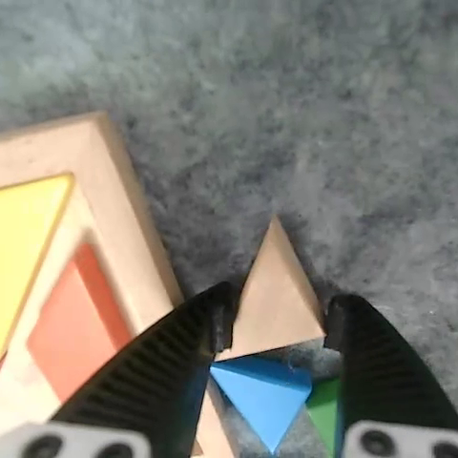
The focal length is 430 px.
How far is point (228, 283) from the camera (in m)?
0.12
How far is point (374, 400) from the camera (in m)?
0.08
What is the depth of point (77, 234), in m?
0.11
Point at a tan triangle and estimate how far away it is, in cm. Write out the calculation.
Location: (280, 315)
Edges: (245, 286), (320, 314)
Span in pixels = sqrt((320 - 245)^2 + (314 - 286)^2) = 80 px
True span: about 2.2 cm
Distance = focal length * true span / span in pixels = 430 * 2.2 / 80 = 11.8 cm
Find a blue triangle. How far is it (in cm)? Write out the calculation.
Location: (267, 390)
Edges: (240, 411), (293, 369)
Span in pixels = sqrt((293 - 240)^2 + (411 - 369)^2) = 68 px
True span: about 2.2 cm
Distance = focal length * true span / span in pixels = 430 * 2.2 / 68 = 13.9 cm
